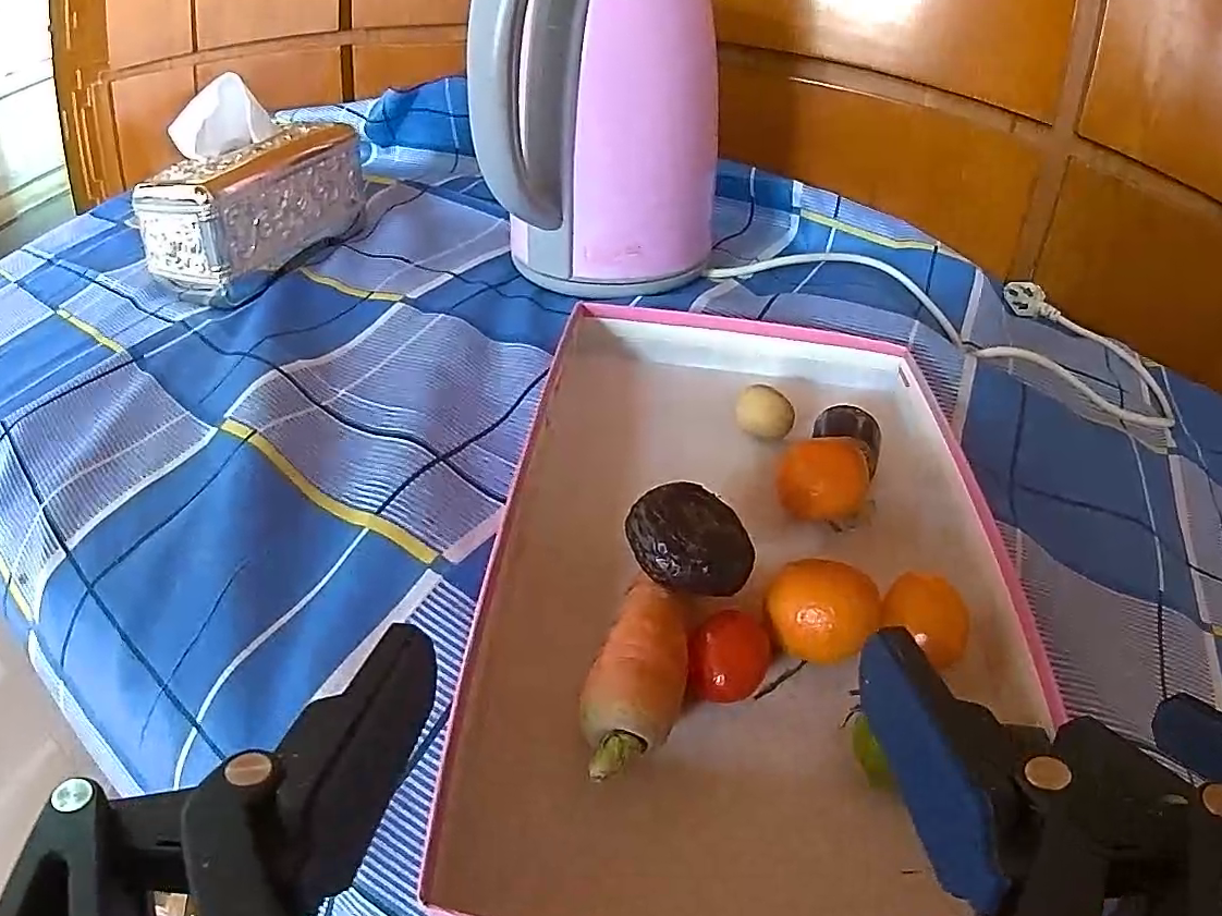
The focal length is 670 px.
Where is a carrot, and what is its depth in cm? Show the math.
Location: (637, 666)
Opposite edges: (592, 664), (682, 709)
Size in the image = sqrt((682 - 592)^2 + (709 - 664)^2) = 101 px
Physical size ≈ 2.9 cm
Depth = focal length * physical size / size in the image = 670 * 2.9 / 101 = 19.2 cm
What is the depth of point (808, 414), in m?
0.342
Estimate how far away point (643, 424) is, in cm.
32.1
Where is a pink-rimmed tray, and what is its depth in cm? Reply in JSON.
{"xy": [540, 441], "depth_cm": 27.9}
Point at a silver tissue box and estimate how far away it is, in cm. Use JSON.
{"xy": [248, 208], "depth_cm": 39.4}
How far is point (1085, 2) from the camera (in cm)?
35.6
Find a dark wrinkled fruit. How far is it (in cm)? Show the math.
Location: (688, 538)
Opposite edges: (637, 500), (743, 585)
Size in the image = sqrt((743 - 637)^2 + (585 - 500)^2) = 136 px
Physical size ≈ 4.4 cm
Depth = focal length * physical size / size in the image = 670 * 4.4 / 136 = 21.7 cm
